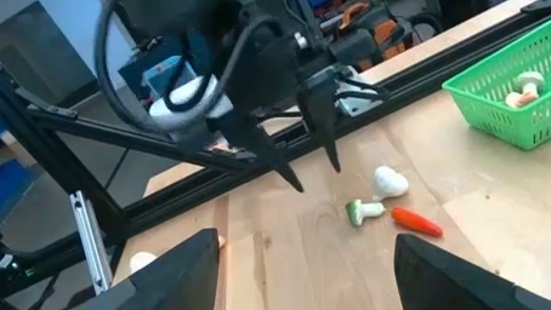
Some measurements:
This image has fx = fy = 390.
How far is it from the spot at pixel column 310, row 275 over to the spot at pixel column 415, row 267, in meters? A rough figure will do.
0.30 m

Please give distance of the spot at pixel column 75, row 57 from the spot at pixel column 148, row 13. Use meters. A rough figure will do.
4.92 m

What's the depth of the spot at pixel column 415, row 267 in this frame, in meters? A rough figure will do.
0.09 m

